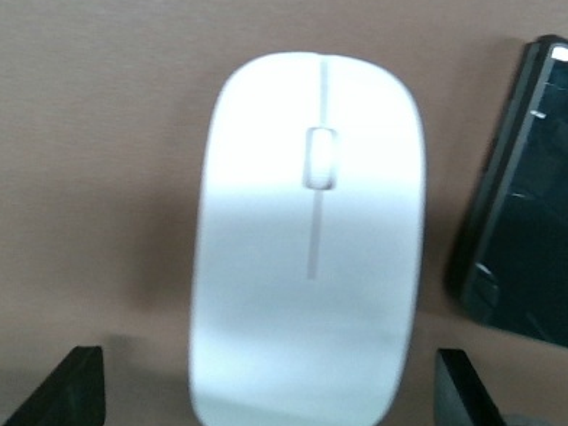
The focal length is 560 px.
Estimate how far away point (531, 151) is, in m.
0.16
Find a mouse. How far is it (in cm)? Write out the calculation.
Location: (306, 274)
Endpoints: (195, 241), (419, 260)
Span in pixels = sqrt((419 - 195)**2 + (260 - 241)**2) = 225 px
Physical span ~ 5.7 cm
Distance = focal length * physical span / span in pixels = 560 * 5.7 / 225 = 14.2 cm
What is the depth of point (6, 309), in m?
0.16
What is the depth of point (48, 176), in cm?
15.7
